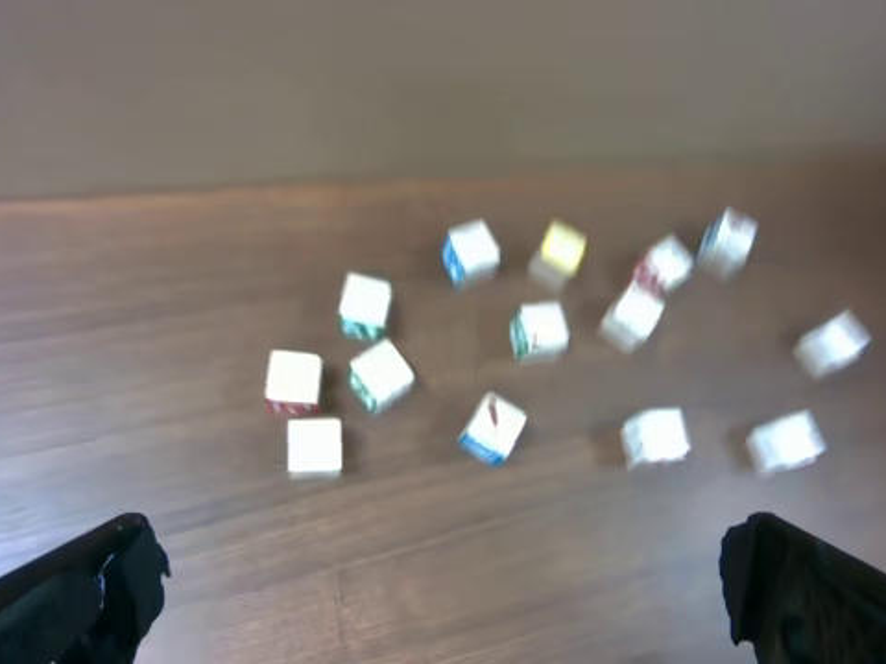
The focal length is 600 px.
Would the animal-marked cube at x=497, y=421 turn out narrow enough for fingers spreading to 50 mm? Reply YES or NO.
YES

To get the animal-marked cube at x=497, y=421 to the blue-marked cube at x=469, y=248, which way does it have to go in the frame: down or up?
up

Is the width of the blue-marked cube at x=469, y=248 greater than 80 mm? Reply YES or NO.
NO

